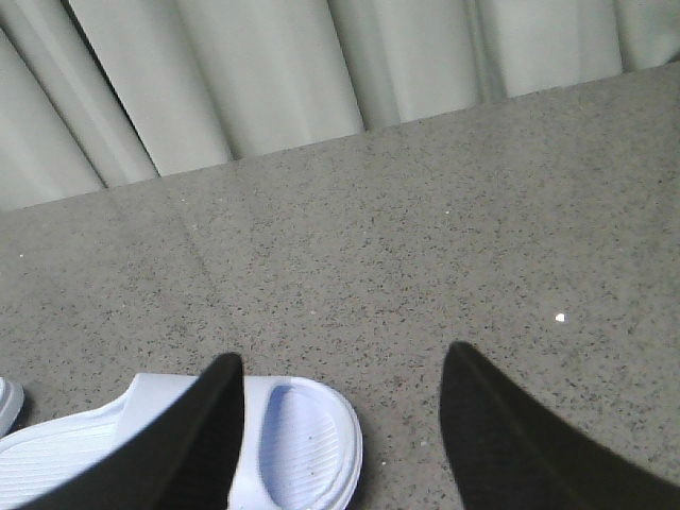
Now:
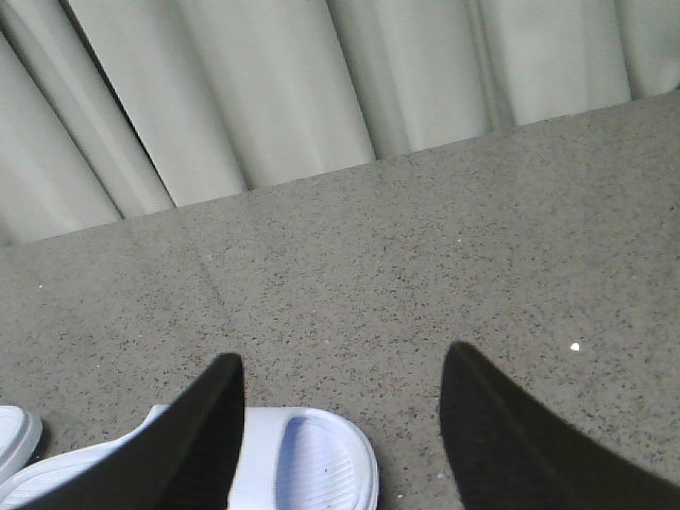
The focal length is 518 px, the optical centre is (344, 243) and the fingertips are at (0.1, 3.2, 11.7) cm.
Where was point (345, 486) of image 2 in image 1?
[329, 453]
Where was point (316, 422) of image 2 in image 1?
[300, 390]
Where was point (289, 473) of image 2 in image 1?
[273, 440]
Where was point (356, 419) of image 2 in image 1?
[341, 387]
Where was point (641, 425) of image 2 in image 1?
[623, 394]
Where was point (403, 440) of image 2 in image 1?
[387, 408]
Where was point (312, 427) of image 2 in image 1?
[297, 396]
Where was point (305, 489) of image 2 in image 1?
[289, 456]
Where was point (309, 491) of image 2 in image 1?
[293, 458]
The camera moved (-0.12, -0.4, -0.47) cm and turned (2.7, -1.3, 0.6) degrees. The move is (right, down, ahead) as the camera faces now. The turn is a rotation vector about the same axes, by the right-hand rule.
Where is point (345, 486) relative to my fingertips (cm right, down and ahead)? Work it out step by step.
In image 1: (329, 453)
Lens distortion: small
Corrected for the turn = (329, 453) rotated by (-2.7, 1.3, -0.6) degrees = (343, 482)
Parallax in y = 482 - 486 = -4 px, too small to triangulate
Depth by eye ≈ 27.1 cm
Right of the camera = (x - centre x) * depth / focal length = (345 - 344) * 27.1 / 518 = 0.1 cm
Down from the camera = (y - centre y) * depth / focal length = (486 - 243) * 27.1 / 518 = 12.7 cm
From the fingertips = (right, down, depth) - fingertips = (0.1, 12.7, 27.1) - (0.1, 3.2, 11.7) = (0.0, 9.5, 15.4) cm
Would closing now pinch that exact spot? no
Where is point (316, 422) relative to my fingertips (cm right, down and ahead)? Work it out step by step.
In image 1: (300, 390)
Lens distortion: small
Corrected for the turn = (300, 390) rotated by (-2.7, 1.3, -0.6) degrees = (313, 417)
Parallax in y = 417 - 422 = -5 px, too small to triangulate
Depth by eye ≈ 30.9 cm
Right of the camera = (x - centre x) * depth / focal length = (316 - 344) * 30.9 / 518 = -1.7 cm
Down from the camera = (y - centre y) * depth / focal length = (422 - 243) * 30.9 / 518 = 10.7 cm
From the fingertips = (right, down, depth) - fingertips = (-1.7, 10.7, 30.9) - (0.1, 3.2, 11.7) = (-1.8, 7.5, 19.2) cm
Would closing now pinch that exact spot? no
